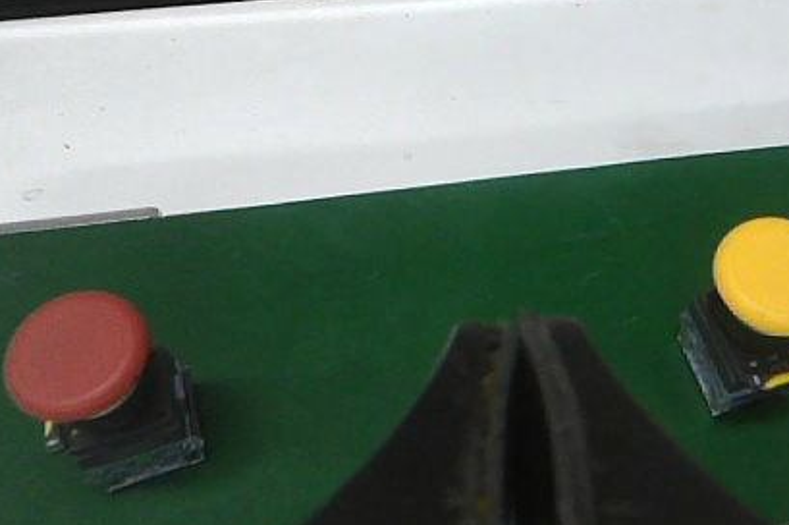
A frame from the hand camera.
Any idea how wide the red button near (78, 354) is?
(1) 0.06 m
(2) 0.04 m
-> 2
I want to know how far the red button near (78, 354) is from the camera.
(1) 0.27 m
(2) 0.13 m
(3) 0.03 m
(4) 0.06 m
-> 1
